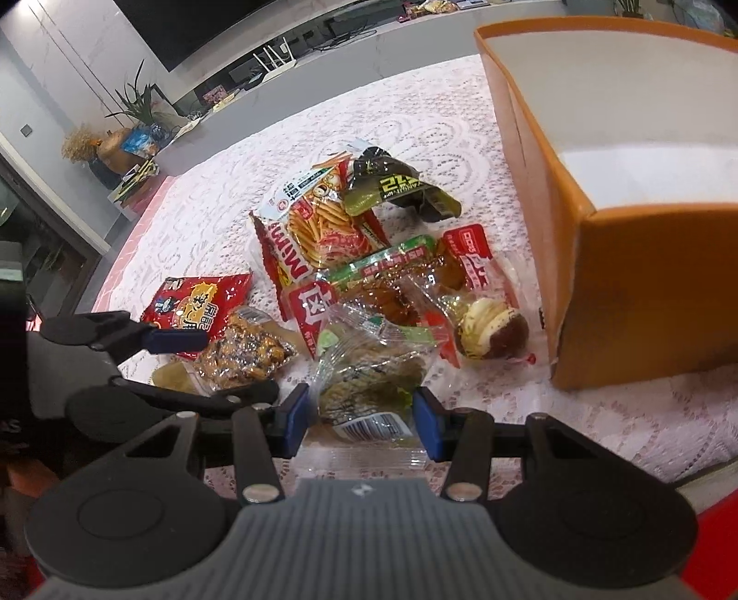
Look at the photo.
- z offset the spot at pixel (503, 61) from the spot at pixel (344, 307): 47 millimetres
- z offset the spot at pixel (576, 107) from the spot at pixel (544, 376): 44 millimetres
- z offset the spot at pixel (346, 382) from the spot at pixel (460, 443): 48 millimetres
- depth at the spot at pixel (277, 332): 237 millimetres
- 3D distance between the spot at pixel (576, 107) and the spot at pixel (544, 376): 220 millimetres
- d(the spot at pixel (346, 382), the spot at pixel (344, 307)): 34 millimetres
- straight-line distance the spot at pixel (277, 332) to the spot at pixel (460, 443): 182 millimetres
